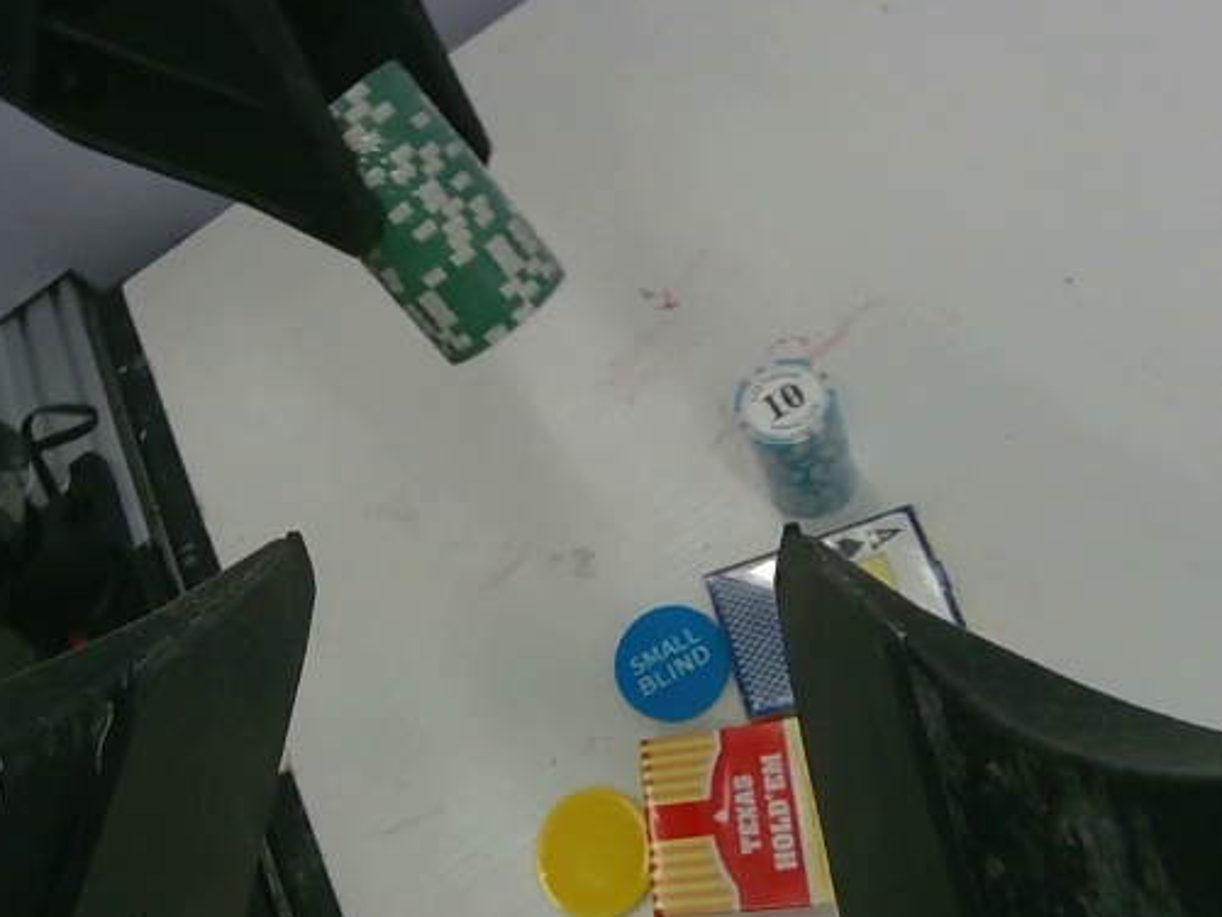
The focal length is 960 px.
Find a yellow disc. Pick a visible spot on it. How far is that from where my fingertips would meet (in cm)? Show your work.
Where the fingertips would meet: at (543, 556), depth ≈ 14.9 cm
Yellow disc: at (593, 869), depth ≈ 37.7 cm
Ahead = object depth − fingertip depth = 37.7 − 14.9 = 22.8 cm
Right of the fingertips ≈ 1.1 cm
Down from the fingertips ≈ 15.4 cm
Distance = √(ahead² + right² + down²) = √(22.8² + 1.1² + 15.4²) = 27.5 cm
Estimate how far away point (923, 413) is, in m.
0.432
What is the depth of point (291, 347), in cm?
59.6
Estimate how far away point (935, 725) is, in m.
0.084
